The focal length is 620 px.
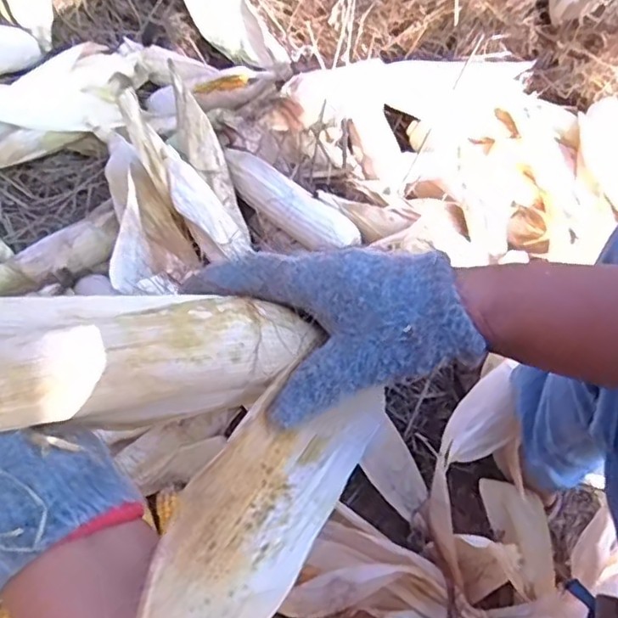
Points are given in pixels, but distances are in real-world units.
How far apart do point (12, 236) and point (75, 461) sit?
66.3 centimetres

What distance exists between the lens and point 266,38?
3.089 feet

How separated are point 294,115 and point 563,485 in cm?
54.0

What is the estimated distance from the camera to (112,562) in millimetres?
249

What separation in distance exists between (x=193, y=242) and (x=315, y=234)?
151mm

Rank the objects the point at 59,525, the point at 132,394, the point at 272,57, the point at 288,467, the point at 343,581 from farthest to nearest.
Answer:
1. the point at 272,57
2. the point at 343,581
3. the point at 288,467
4. the point at 132,394
5. the point at 59,525

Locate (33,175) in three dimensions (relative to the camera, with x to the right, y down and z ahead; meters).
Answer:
(-0.370, -0.179, 0.835)

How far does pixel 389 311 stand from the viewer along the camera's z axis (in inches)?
12.79

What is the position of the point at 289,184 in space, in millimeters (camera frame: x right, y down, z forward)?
(-24, -158, 792)

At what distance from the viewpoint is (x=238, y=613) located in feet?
0.758

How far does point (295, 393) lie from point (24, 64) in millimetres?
843

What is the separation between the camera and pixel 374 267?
338mm

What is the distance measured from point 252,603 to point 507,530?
1.700 feet

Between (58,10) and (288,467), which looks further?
(58,10)

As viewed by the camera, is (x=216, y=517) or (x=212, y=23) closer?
(x=216, y=517)

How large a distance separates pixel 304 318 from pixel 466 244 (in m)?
0.542

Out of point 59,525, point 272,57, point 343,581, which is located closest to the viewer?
point 59,525

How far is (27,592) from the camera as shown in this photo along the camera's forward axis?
8.99 inches

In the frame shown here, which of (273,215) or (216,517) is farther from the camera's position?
(273,215)

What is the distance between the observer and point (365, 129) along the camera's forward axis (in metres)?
0.922

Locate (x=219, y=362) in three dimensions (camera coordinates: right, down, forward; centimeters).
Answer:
(-4.4, 2.6, 30.3)

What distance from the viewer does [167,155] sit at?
75.2cm

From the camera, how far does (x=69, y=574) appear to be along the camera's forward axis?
9.21 inches
